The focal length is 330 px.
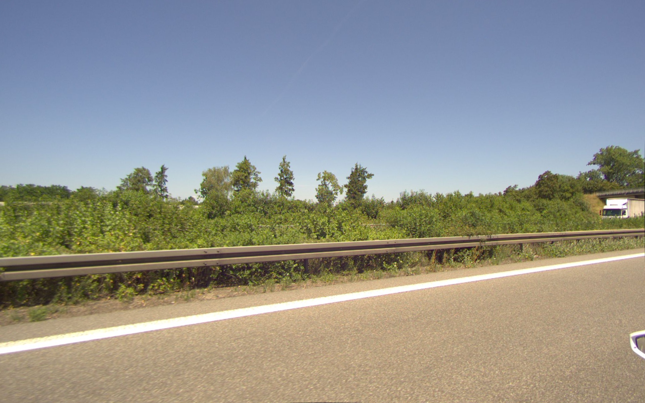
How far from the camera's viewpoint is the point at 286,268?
263 inches

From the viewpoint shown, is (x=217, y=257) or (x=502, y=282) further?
(x=502, y=282)

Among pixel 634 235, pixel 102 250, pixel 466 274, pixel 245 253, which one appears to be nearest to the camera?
pixel 102 250

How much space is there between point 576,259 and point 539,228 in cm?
266

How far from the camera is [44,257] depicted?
4.48 meters

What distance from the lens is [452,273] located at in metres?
7.27

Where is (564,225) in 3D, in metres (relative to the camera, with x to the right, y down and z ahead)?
(9.39, 0.81, 12.95)

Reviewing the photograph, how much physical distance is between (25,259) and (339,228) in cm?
595

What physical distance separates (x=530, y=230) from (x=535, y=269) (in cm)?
507

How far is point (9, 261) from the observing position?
4.32 meters

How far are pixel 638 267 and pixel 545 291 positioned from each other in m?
4.77

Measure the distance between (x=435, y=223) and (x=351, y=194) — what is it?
48.5 metres

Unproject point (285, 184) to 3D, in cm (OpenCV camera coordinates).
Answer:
(-751, -356, 6276)

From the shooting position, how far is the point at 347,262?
7.48 meters

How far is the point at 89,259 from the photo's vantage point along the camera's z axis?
4809 mm

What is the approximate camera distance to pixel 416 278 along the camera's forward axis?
666 centimetres

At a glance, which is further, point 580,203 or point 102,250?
point 580,203

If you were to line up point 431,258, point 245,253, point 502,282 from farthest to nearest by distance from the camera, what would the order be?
point 431,258 > point 502,282 > point 245,253

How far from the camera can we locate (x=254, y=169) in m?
66.0

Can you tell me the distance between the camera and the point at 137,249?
5194mm

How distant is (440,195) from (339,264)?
4319 centimetres

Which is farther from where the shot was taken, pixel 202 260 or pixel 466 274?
pixel 466 274

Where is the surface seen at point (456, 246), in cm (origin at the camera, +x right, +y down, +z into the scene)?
(397, 124, 1003)
